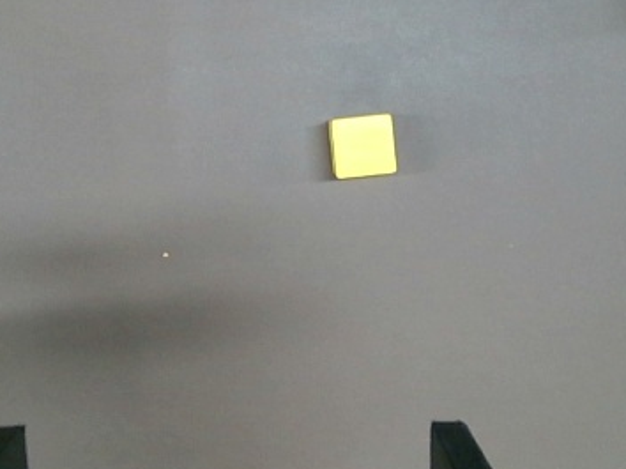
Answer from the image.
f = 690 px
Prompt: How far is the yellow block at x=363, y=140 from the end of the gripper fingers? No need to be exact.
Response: Approx. 43cm.

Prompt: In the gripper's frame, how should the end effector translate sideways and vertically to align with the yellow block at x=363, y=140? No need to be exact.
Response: 9cm to the right and 5cm up.

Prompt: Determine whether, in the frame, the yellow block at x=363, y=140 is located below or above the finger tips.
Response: Above.

